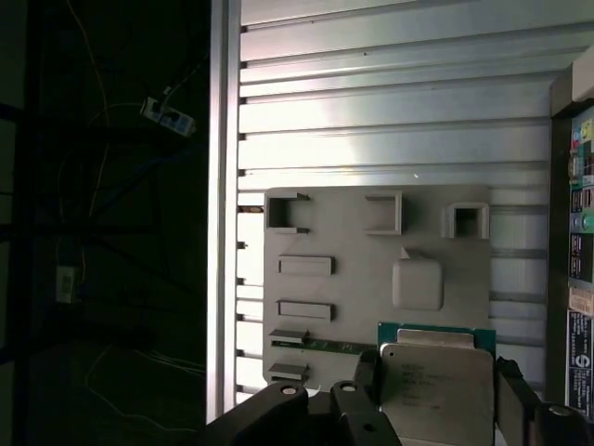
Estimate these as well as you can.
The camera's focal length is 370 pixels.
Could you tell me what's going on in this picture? A dark gripper is next to a square metal-topped chip over a grey plastic board with raised slots, which lies on a ribbed aluminium surface.
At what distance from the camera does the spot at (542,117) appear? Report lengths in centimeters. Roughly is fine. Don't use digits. Thirty-two centimetres
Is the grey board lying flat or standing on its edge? Lying flat
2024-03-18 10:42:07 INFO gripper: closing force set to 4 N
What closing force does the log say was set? 4 N
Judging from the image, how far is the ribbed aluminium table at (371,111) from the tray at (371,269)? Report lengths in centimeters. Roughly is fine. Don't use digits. Sixteen centimetres
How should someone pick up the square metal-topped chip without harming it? Hold it gently by its edges and avoid touching the contacts underneath.
